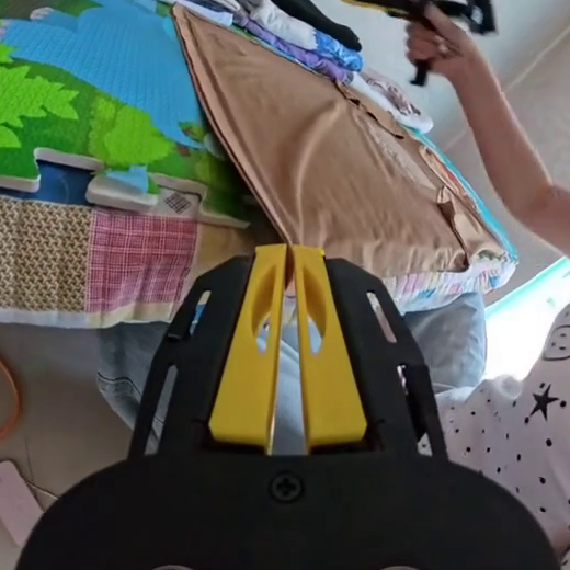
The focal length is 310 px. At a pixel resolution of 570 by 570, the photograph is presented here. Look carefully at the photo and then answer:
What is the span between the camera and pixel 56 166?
0.176 meters

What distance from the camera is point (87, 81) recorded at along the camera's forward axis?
20.8cm

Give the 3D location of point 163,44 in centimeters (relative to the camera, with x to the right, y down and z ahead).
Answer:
(-17.8, -33.4, 33.4)

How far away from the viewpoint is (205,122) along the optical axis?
11.30 inches

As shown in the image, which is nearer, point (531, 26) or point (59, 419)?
point (59, 419)

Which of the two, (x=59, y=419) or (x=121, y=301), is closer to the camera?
(x=121, y=301)

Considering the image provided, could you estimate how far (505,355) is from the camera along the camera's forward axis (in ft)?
6.299

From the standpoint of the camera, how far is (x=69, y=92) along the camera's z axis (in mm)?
190

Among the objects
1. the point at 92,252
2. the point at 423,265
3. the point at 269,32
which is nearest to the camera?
the point at 92,252

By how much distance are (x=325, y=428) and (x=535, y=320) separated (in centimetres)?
246.6

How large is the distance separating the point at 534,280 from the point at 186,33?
2.194m

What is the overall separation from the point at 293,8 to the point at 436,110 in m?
1.397

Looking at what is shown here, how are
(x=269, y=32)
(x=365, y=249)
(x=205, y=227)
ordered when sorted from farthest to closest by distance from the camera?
(x=269, y=32)
(x=365, y=249)
(x=205, y=227)

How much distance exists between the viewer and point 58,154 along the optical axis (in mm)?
170

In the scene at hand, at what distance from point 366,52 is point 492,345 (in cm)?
212.8

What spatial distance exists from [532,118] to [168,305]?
2.435 meters

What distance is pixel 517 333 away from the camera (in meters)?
1.863

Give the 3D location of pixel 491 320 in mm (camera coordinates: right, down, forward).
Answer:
(1513, 304, 1985)

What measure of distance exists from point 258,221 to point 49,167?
0.588 ft

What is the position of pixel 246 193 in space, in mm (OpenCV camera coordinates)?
(-37, -84, 278)

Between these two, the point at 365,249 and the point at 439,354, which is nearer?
the point at 365,249

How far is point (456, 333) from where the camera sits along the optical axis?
0.699 metres

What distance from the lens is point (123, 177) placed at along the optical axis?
18.9 centimetres
